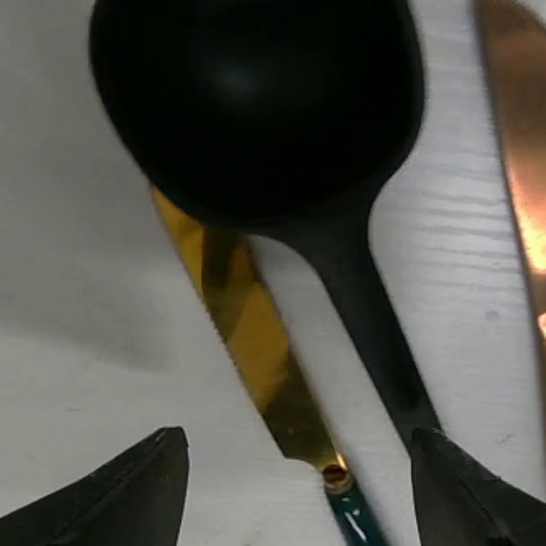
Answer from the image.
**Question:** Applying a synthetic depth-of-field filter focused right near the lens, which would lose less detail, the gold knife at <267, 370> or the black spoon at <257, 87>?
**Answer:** the black spoon

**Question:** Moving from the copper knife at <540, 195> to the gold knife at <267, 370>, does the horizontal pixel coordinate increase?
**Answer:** no

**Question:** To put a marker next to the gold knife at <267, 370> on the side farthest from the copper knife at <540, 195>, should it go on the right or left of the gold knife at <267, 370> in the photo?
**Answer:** left

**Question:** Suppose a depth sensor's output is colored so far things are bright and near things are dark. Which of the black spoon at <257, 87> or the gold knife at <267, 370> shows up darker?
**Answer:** the black spoon

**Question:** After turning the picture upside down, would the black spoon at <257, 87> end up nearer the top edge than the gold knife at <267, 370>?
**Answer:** no

